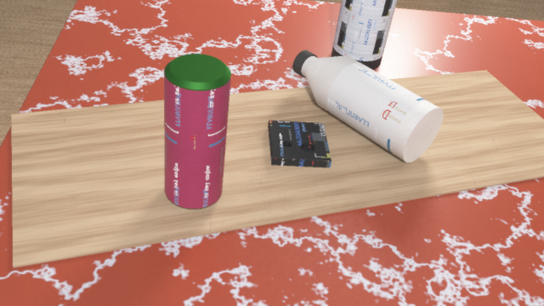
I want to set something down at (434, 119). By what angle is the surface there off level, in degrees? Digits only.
90

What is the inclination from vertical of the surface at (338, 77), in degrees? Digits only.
46

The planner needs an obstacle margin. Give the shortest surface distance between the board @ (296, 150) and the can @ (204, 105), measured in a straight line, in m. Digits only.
0.06

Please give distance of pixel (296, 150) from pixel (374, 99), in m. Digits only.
0.10

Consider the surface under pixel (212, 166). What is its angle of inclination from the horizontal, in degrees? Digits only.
90

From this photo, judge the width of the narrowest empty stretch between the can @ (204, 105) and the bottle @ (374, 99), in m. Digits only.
0.16

